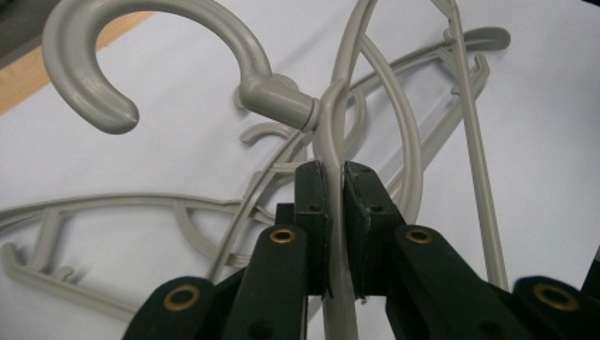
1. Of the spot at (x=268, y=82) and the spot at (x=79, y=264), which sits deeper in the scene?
The spot at (x=79, y=264), it's more distant.
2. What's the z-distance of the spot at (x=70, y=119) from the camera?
Close to 304mm.
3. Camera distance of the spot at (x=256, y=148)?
About 283mm from the camera.
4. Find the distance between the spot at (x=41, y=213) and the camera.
250mm.
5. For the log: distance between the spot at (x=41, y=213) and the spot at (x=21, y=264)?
Somewhere around 40mm.
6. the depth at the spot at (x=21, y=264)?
About 239mm.
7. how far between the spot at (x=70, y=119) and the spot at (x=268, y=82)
It's about 309mm.
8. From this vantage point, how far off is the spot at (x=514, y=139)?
Roughly 278mm from the viewpoint.
